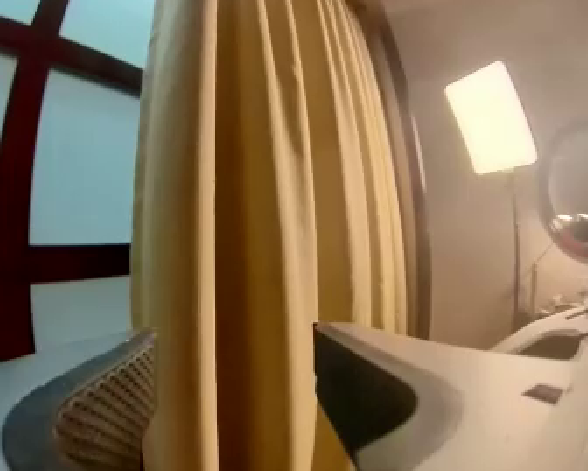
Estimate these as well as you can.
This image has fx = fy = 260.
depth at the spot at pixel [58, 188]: 21.7 centimeters
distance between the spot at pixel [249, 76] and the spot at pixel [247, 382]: 34.5 centimeters
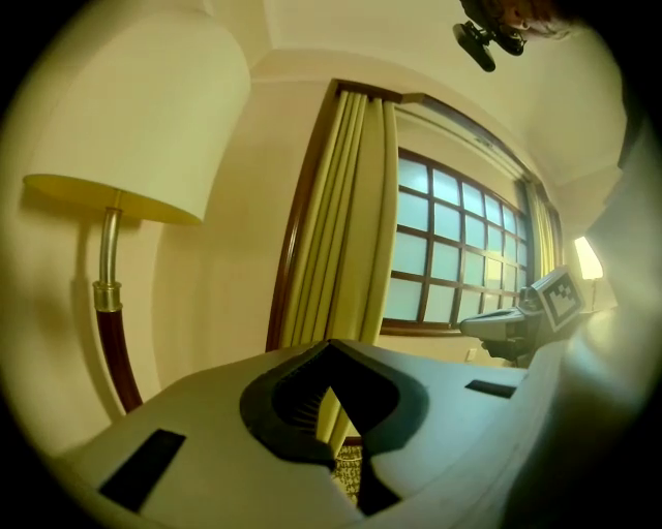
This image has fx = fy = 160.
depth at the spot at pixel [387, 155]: 55.7 centimeters
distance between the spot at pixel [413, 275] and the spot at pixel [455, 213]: 55.4 centimeters
